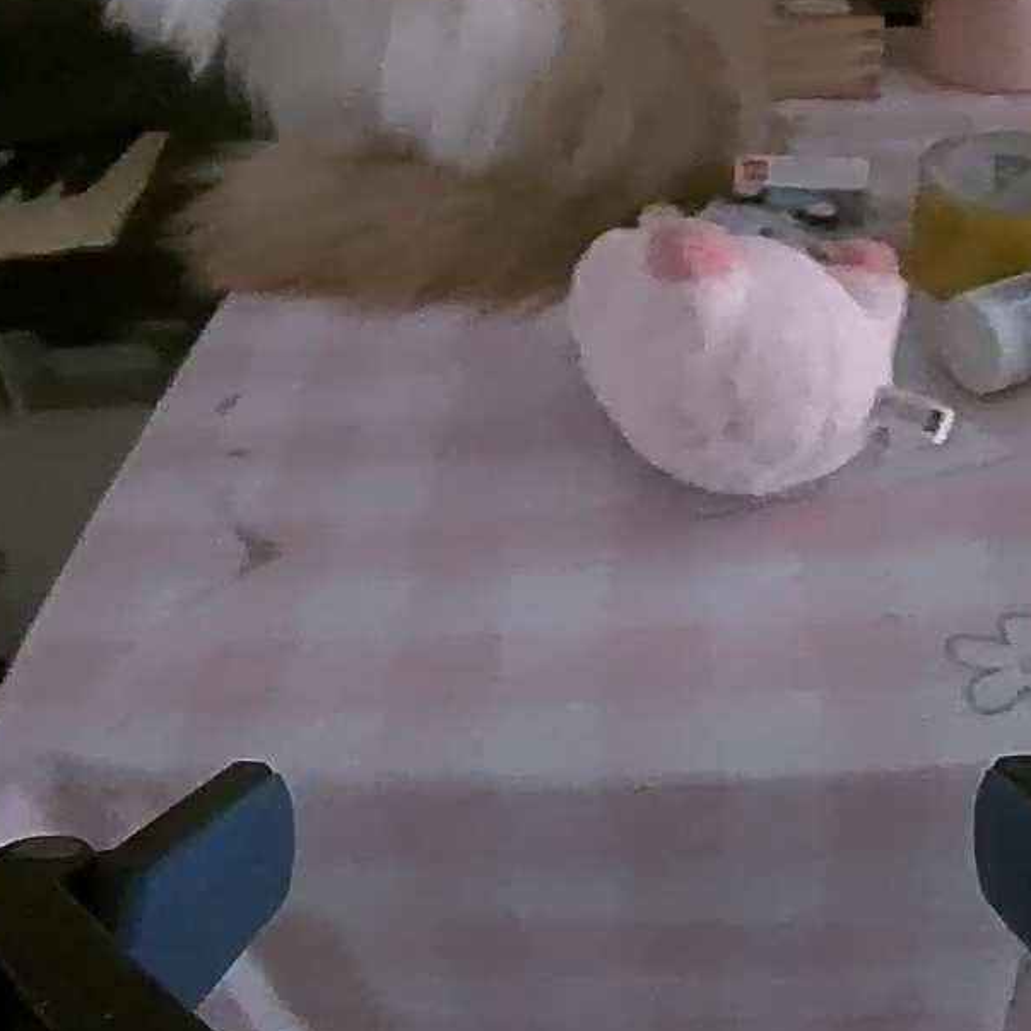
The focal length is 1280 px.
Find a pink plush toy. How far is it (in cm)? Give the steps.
Position in the image: (734, 359)
Edge pixels: (572, 333), (888, 381)
Span in pixels = sqrt((888 - 572)^2 + (381 - 333)^2) = 320 px
Actual span: about 8.8 cm
Depth = focal length * actual span / span in pixels = 1280 * 8.8 / 320 = 35.2 cm
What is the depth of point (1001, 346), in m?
0.389
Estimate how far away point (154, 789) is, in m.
0.298
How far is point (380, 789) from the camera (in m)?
0.292
